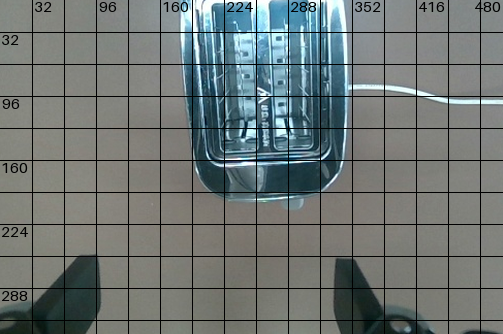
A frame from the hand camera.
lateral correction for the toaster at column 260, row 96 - right
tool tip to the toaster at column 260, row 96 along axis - 222 mm
